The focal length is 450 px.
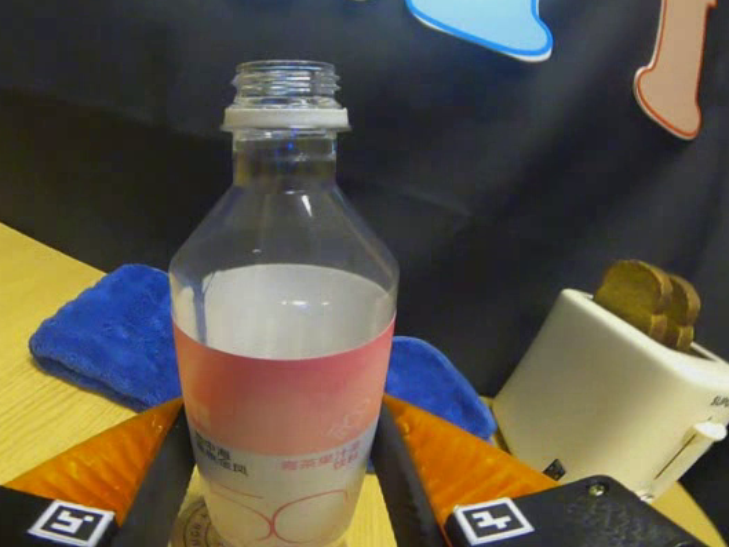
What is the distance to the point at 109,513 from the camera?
0.066 meters

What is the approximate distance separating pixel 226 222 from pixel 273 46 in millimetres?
344

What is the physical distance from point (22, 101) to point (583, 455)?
646mm

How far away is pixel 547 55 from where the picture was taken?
0.374m

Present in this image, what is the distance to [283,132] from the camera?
87mm

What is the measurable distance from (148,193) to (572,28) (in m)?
0.499

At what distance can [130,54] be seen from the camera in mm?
334

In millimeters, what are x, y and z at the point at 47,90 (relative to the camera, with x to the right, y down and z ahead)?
(-333, -216, 336)

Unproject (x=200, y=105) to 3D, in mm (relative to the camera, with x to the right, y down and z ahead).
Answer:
(-151, -178, 361)

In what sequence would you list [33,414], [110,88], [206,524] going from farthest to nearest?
[110,88]
[33,414]
[206,524]

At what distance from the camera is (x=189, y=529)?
154mm

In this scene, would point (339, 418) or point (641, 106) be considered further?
point (641, 106)

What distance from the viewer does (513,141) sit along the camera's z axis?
39.8cm

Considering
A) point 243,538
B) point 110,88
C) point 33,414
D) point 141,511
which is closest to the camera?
point 141,511

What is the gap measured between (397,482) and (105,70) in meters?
0.458

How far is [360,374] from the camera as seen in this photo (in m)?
0.099

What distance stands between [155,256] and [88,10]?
318mm

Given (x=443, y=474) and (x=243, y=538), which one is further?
(x=243, y=538)

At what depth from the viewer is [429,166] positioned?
1.308ft

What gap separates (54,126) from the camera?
0.352m

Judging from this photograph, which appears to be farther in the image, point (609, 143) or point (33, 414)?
point (609, 143)

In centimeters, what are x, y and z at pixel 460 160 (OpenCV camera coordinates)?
(9.5, -11.8, 39.9)

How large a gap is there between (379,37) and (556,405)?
39.6 cm
